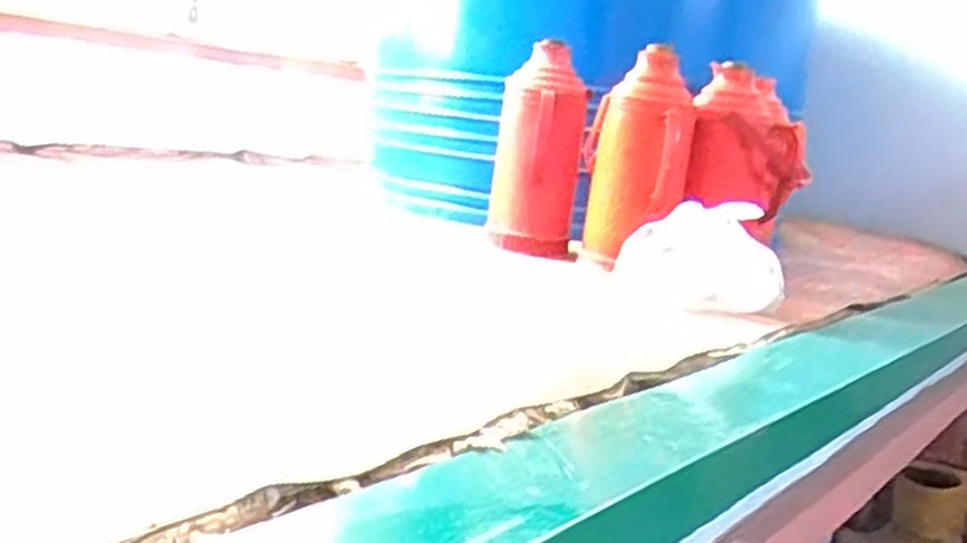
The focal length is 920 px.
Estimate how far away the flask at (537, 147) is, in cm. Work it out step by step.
Opposite edges: (554, 40), (524, 254)
Physical size ≈ 38.9 cm
Size in the image = √((554 - 524)² + (254 - 40)²) = 216 px
Distance = focal length × physical size / size in the image = 920 × 38.9 / 216 = 165.7 cm
